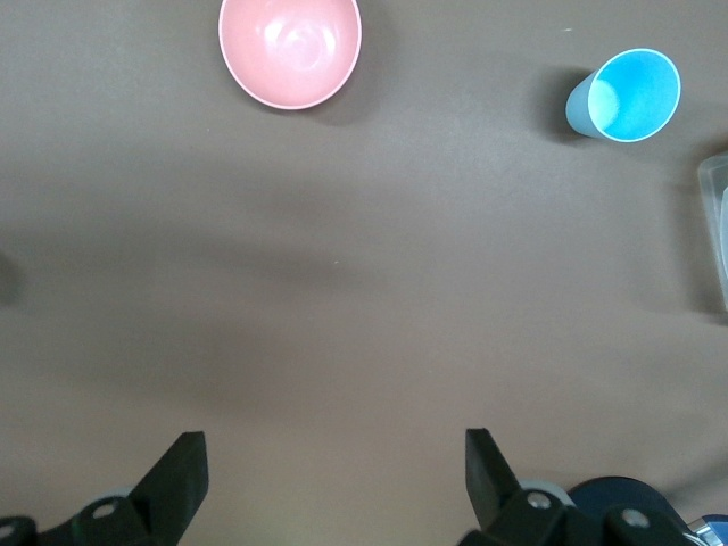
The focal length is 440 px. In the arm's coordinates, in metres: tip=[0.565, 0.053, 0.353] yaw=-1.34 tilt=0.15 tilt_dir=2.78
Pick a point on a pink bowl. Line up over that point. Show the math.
Pink bowl: at (290, 51)
Where the gripper would land: (379, 253)
Offset right in the image ≈ -0.089 m
Offset up in the image ≈ 0.213 m
Image right, in the arm's axes = (cos(yaw), sin(yaw)) = (cos(-1.34), sin(-1.34)) = (0.229, -0.973)
Image up, in the arm's axes = (-sin(yaw), cos(yaw)) = (0.973, 0.229)
Move = offset right · image right + offset up · image up = -0.089 · (0.229, -0.973) + 0.213 · (0.973, 0.229) = (0.187, 0.135) m
Goal = tip + move = (0.565, 0.053) + (0.187, 0.135) = (0.752, 0.188) m
Length of the move = √(0.187² + 0.135²) = 0.231 m
Lined up already (within 0.02 m)? 0.231 ≥ 0.02, so no
